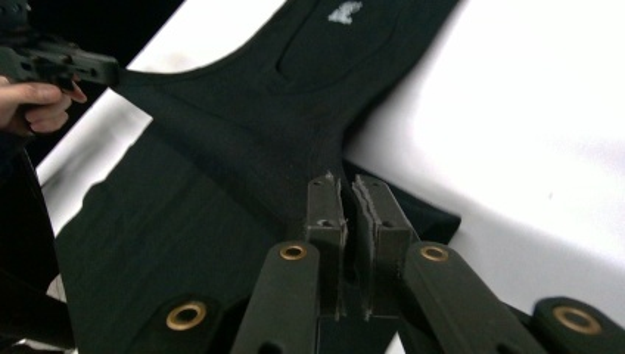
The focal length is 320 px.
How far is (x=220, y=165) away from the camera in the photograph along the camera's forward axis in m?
0.27

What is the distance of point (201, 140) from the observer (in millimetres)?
282

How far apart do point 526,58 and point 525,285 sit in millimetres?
125

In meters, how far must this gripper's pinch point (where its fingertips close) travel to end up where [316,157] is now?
0.10

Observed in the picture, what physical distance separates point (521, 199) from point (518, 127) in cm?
4.0

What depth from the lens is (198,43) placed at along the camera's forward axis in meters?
0.43

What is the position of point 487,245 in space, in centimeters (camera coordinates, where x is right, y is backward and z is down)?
(7.9, -14.4, 3.1)

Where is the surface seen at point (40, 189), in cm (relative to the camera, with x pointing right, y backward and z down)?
(-38.7, -45.3, 1.8)

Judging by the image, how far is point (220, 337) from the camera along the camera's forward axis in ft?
0.18

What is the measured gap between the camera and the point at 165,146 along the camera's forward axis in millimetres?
333

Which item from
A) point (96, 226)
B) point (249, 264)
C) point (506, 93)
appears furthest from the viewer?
point (96, 226)

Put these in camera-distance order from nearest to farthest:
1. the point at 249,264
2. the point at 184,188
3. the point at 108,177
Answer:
1. the point at 249,264
2. the point at 184,188
3. the point at 108,177

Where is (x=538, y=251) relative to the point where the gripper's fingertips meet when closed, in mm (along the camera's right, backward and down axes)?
(86, -21, 25)

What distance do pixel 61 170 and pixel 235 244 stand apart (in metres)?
0.38

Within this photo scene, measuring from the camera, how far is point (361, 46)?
0.833ft

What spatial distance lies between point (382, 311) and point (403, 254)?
1.5 centimetres

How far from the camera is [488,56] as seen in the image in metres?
0.19

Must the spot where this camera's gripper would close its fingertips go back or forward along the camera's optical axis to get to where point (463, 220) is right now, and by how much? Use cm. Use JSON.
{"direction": "forward", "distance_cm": 4.2}

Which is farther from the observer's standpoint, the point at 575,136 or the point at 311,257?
the point at 575,136

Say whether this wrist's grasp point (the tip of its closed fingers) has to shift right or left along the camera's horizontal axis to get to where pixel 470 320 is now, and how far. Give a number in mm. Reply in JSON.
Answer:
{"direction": "right", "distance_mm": 17}

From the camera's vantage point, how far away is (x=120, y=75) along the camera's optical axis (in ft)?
1.14

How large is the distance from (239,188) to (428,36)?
0.17 metres

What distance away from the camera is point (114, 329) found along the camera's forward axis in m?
0.24

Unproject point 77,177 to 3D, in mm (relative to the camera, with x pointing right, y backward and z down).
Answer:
(-302, -409, 1)

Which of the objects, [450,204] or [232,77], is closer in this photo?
[450,204]

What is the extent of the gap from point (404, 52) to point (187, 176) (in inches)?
8.17

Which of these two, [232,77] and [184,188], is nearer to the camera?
[184,188]
